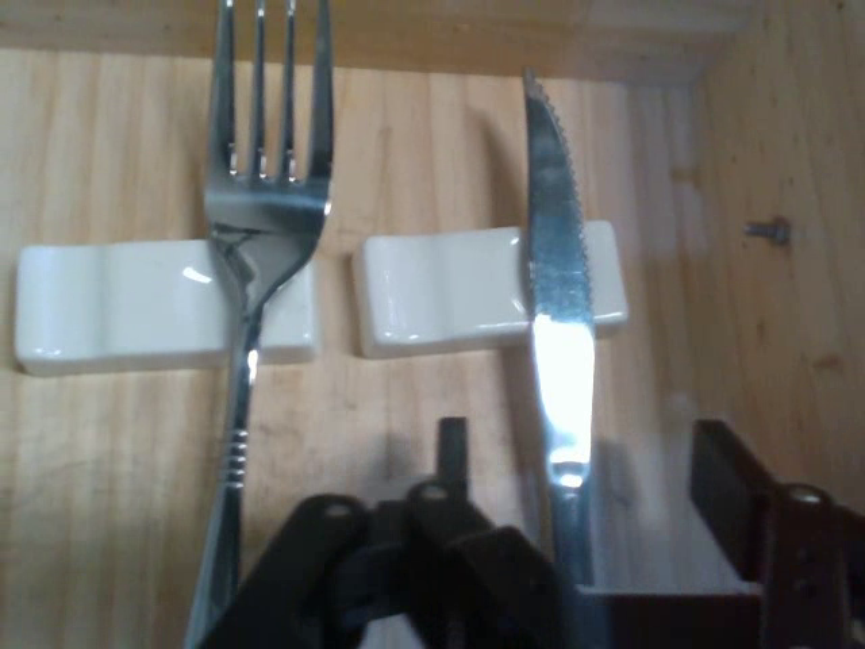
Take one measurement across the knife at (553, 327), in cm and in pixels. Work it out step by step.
True span ≈ 1.7 cm
Opposite edges: (531, 329), (593, 324)
Apparent span = √((593 - 531)² + (329 - 324)²) = 62 px
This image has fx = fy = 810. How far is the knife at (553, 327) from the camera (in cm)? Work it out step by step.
Distance = focal length · true span / apparent span = 810 · 1.7 / 62 = 22.2 cm
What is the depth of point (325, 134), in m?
0.206
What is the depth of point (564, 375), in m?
0.226
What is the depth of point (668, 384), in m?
0.241
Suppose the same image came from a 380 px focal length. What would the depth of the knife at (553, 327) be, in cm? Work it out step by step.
Distance = focal length · true span / apparent span = 380 · 1.7 / 62 = 10.4 cm
